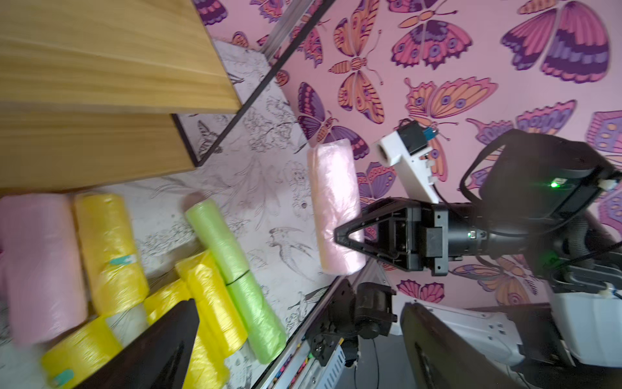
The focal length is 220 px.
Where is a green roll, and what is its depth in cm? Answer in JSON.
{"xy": [262, 323], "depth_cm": 35.4}
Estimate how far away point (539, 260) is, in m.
0.219
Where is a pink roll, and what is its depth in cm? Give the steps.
Pixel: (335, 199)
Edges: (328, 143), (345, 274)
Span in pixels = √((345 - 328)² + (274 - 143)²) = 132 px
Actual span ≈ 13.3 cm
Depth = focal length × actual span / span in pixels = 220 × 13.3 / 132 = 22.2 cm
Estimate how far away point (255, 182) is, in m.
0.519
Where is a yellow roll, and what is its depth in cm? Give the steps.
Pixel: (117, 281)
Edges: (93, 194), (125, 310)
Span in pixels = √((125 - 93)² + (310 - 194)²) = 120 px
Actual span ≈ 13.5 cm
Depth = focal length × actual span / span in pixels = 220 × 13.5 / 120 = 24.8 cm
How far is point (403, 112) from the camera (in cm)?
61.0
